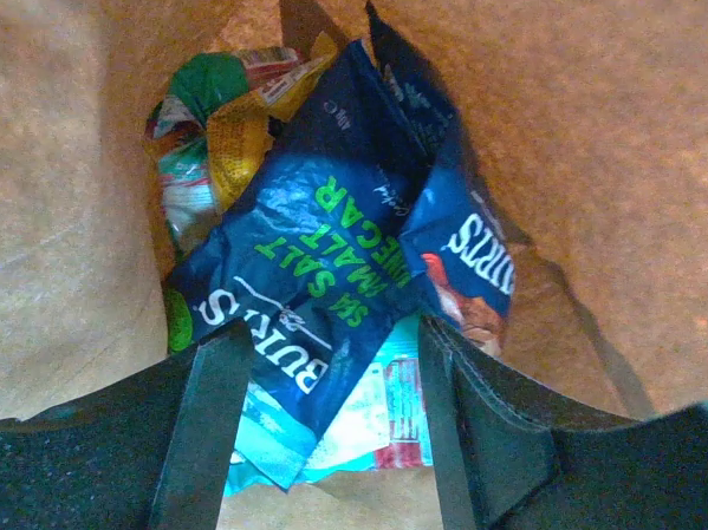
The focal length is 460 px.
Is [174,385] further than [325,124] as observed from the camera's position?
No

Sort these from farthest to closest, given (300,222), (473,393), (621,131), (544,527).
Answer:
(300,222)
(621,131)
(473,393)
(544,527)

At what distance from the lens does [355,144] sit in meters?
0.187

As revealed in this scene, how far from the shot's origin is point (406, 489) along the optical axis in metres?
0.232

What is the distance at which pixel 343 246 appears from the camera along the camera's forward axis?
0.189m

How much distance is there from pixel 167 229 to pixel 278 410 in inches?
4.04

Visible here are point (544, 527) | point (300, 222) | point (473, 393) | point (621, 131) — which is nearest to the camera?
point (544, 527)

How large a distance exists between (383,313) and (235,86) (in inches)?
5.27

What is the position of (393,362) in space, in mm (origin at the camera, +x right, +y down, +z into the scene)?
(20, 50, 235)

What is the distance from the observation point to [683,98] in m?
0.109

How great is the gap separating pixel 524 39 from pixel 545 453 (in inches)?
4.86

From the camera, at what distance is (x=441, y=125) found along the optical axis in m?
0.181

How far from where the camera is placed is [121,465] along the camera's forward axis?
0.065 meters

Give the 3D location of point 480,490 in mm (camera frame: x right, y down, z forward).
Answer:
(22, 39, 79)

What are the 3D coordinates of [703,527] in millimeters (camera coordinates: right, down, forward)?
(26, 19, 34)

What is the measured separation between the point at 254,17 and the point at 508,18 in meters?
0.161

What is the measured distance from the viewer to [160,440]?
0.078 m

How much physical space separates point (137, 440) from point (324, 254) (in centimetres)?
12.5

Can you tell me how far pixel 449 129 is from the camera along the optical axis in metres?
0.164

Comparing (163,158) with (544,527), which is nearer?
(544,527)

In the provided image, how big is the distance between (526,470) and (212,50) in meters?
0.247

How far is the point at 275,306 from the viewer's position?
7.60 inches
